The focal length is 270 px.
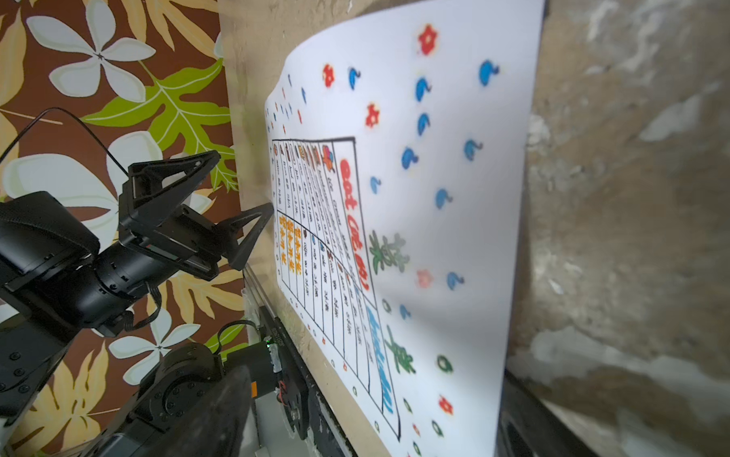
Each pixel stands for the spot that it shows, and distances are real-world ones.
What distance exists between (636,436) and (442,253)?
6.6 centimetres

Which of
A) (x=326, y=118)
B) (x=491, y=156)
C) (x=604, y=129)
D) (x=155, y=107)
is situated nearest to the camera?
(x=604, y=129)

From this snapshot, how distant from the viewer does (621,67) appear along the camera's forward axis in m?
0.058

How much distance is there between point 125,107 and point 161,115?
0.050 metres

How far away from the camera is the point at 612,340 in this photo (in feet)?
0.219

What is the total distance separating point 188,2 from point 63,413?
0.732 metres

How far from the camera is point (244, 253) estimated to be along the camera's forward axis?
1.042 feet

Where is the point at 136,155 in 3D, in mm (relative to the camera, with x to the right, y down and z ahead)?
(-413, -123, 493)

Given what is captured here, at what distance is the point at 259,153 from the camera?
34.4cm

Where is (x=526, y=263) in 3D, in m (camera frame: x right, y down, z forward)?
(0.049, 0.010, 0.082)

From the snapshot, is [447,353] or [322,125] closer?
[447,353]

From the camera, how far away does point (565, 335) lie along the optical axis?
7.6 centimetres

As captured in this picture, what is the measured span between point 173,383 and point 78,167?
1.322ft

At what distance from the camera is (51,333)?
9.48 inches

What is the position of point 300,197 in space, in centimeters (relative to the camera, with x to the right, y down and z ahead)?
(-5.5, -2.5, 23.4)

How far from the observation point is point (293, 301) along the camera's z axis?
303mm

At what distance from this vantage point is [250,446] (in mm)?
668

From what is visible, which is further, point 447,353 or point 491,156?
point 447,353

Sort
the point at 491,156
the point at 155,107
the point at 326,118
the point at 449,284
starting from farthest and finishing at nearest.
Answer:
the point at 155,107
the point at 326,118
the point at 449,284
the point at 491,156

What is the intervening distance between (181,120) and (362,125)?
54.2 centimetres

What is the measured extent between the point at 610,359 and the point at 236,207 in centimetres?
64.1

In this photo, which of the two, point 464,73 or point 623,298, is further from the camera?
point 464,73

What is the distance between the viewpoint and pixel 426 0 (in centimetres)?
9.4
